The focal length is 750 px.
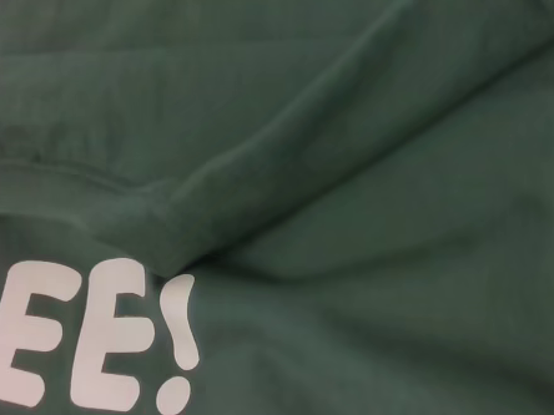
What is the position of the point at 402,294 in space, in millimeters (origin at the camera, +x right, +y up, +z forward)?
(39, -27, 234)

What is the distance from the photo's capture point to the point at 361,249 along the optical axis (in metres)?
0.246

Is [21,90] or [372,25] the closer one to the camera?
[372,25]

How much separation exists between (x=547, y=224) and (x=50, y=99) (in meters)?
0.216

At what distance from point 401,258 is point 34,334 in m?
0.144

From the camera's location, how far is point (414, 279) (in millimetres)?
234

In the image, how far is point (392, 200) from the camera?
0.811 ft

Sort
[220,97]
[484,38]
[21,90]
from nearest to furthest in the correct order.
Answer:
1. [484,38]
2. [220,97]
3. [21,90]

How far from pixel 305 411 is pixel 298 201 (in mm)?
72

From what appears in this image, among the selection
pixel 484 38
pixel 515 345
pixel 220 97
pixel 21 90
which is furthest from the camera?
pixel 21 90

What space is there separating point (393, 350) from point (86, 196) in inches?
5.68

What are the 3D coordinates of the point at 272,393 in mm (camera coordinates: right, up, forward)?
(-1, -60, 241)

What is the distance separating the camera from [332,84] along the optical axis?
27.3 centimetres

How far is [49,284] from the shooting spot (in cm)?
29.8

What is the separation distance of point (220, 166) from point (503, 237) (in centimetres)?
10.9

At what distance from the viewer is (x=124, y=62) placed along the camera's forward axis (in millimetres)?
324

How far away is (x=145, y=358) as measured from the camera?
267mm

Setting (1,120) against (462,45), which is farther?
(1,120)

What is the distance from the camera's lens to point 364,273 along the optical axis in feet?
0.796

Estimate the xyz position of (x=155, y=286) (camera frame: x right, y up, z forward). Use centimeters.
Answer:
(-4.4, -2.9, 27.7)

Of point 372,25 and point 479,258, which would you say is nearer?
point 479,258

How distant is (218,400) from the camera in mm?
248

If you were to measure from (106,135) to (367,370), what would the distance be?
0.151 metres
